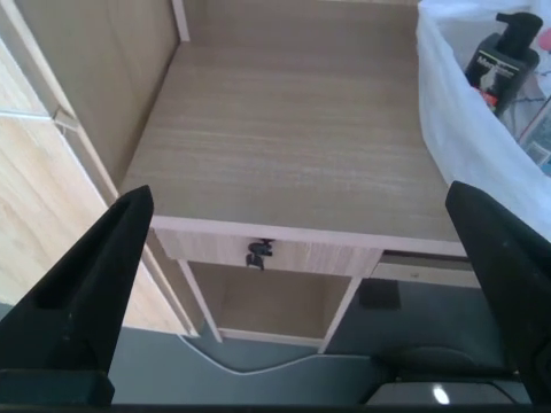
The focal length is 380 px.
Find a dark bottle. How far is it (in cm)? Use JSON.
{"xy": [504, 62], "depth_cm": 43.4}
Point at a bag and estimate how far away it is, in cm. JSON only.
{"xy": [481, 158], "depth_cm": 37.8}
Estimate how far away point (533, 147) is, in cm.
39.7
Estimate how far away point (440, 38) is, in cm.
42.2
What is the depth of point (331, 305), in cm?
83.1
